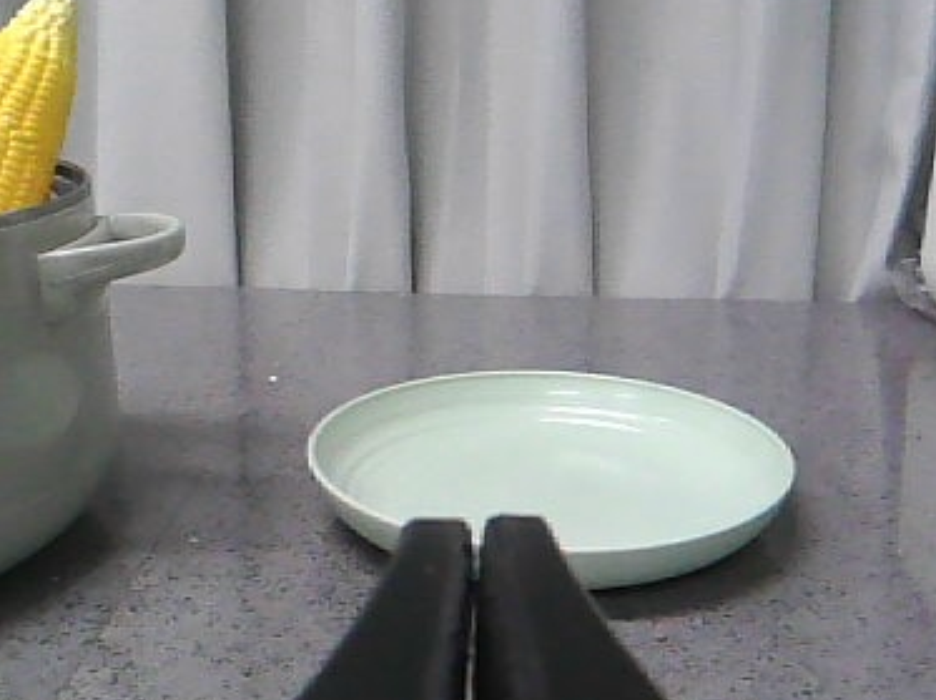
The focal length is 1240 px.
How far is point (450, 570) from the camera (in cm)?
10.3
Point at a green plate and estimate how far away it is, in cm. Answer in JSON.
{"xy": [555, 450], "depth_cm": 56.0}
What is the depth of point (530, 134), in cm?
85.5
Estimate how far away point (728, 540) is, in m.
0.45
